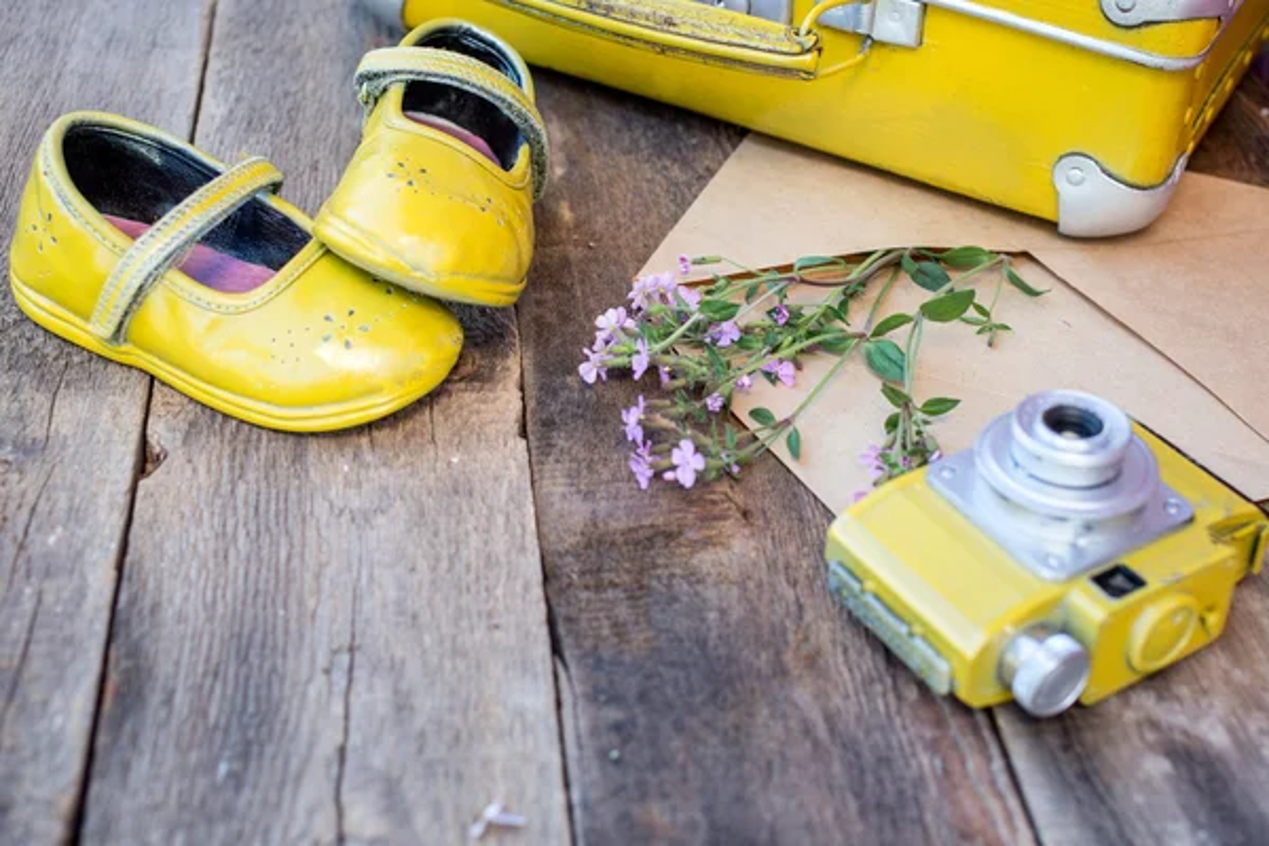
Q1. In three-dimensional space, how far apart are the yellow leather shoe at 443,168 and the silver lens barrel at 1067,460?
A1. 22.8 centimeters.

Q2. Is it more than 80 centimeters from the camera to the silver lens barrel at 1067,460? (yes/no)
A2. No.

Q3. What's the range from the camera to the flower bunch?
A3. 73.4 centimeters.

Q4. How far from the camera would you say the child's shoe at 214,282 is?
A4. 74.1 centimeters.

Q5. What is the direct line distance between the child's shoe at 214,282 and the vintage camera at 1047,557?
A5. 29.3 centimeters.

